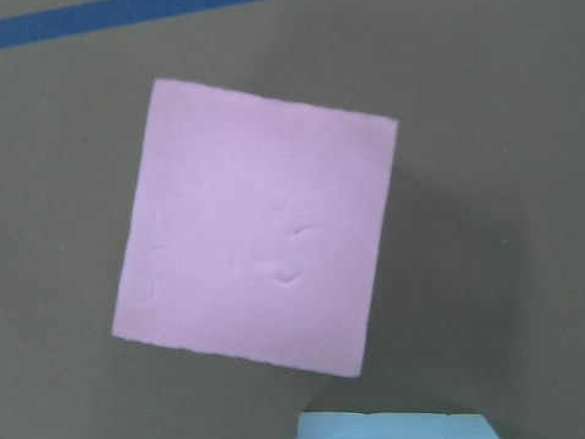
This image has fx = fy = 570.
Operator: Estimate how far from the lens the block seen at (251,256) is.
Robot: ~13.5 cm.
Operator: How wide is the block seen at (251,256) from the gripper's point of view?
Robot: ~5.9 cm.
